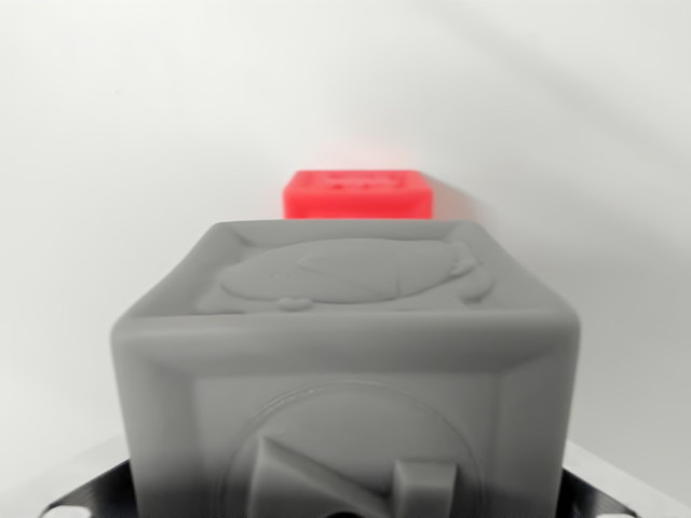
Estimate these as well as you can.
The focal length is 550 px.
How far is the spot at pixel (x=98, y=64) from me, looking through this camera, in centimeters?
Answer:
22.9 cm or so.
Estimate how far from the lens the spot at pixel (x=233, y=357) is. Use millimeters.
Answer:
About 67 mm from the camera.
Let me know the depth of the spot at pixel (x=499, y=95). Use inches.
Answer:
9.2 in, roughly.
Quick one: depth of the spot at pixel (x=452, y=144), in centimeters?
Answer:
I'd estimate 23.8 cm.
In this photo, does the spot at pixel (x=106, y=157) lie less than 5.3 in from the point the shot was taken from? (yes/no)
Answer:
No.
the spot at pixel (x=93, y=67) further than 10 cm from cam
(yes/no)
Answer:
Yes.
